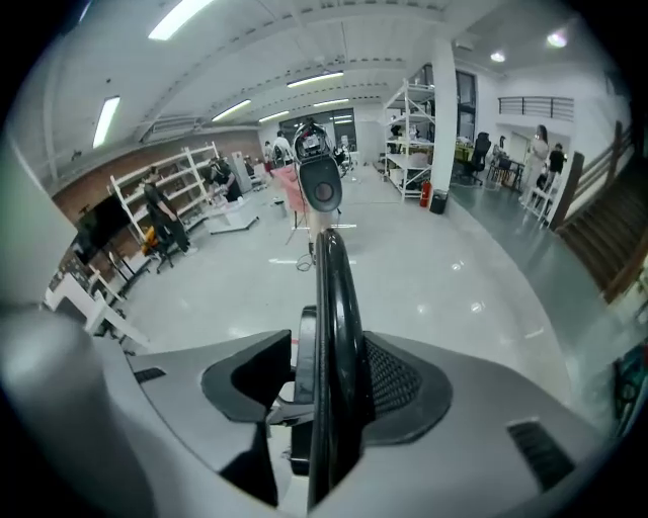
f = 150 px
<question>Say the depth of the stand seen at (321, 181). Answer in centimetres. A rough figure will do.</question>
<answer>Estimated at 111 cm.</answer>
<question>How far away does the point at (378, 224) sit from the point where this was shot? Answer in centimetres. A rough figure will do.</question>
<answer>Close to 204 cm.</answer>
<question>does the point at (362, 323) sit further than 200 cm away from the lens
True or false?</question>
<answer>false</answer>
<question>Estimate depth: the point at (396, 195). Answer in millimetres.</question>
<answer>The camera is 2760 mm from the point at (396, 195).</answer>
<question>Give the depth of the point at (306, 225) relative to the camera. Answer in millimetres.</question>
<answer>2220 mm from the camera.</answer>
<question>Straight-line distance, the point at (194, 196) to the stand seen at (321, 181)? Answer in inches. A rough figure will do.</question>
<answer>About 171 in apart.</answer>
